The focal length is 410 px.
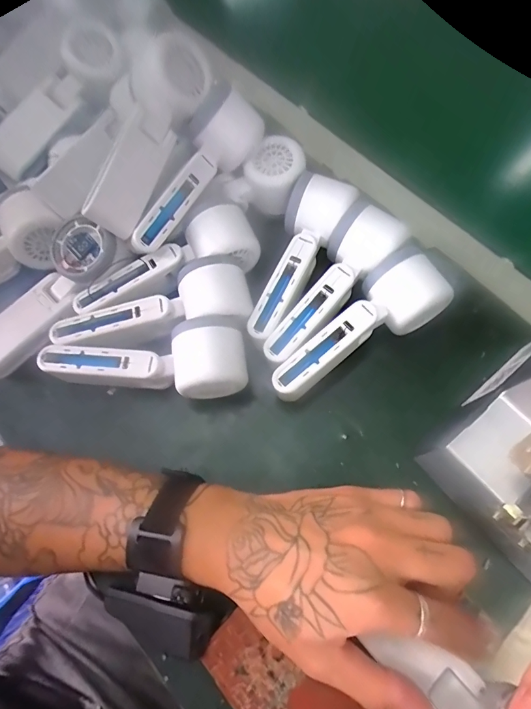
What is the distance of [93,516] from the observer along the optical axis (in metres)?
0.259

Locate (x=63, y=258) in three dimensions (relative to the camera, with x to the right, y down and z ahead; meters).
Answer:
(-0.169, -0.080, 0.344)

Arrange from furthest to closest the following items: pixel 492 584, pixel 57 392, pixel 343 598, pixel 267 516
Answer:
1. pixel 57 392
2. pixel 492 584
3. pixel 267 516
4. pixel 343 598

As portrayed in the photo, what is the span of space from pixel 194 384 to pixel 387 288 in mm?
172

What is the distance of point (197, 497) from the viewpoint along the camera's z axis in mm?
264

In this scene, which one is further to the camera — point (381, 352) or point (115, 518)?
point (381, 352)

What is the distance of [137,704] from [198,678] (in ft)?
0.496

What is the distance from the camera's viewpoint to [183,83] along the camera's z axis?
34.2cm

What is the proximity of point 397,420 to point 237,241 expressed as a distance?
0.205 meters

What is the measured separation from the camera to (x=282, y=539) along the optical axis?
23.4 cm

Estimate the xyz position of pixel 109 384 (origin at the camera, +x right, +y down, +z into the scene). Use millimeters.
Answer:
(-132, 26, 348)

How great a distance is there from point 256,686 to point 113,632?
0.808ft

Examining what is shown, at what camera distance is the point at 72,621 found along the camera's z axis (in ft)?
1.400

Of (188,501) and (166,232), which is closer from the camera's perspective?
(188,501)

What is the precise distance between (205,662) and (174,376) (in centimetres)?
19.2

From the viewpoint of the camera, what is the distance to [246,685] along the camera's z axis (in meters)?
0.250

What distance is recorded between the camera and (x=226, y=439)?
1.128ft

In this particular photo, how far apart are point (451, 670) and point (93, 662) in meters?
0.342

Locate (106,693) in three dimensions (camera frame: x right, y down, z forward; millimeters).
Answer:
(-148, 314, 380)

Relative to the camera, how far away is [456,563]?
22.1 centimetres

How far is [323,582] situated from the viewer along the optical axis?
21.5 centimetres

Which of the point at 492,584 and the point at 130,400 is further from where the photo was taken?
the point at 130,400

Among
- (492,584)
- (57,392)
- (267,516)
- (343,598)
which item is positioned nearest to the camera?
(343,598)
